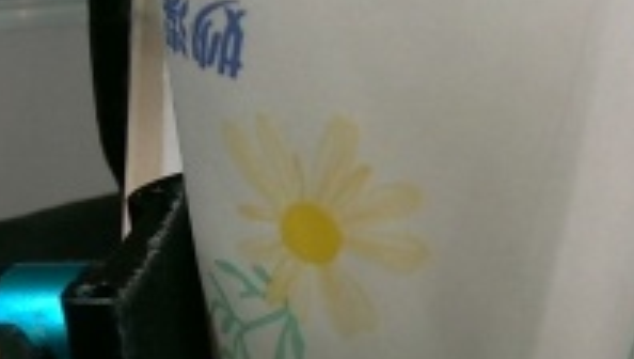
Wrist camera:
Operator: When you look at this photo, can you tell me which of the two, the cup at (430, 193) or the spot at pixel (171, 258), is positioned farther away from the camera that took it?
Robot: The spot at pixel (171, 258).
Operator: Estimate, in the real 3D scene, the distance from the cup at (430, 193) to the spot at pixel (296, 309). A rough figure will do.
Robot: 20 mm.
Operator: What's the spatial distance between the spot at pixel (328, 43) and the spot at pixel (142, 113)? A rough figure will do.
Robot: 217 mm.
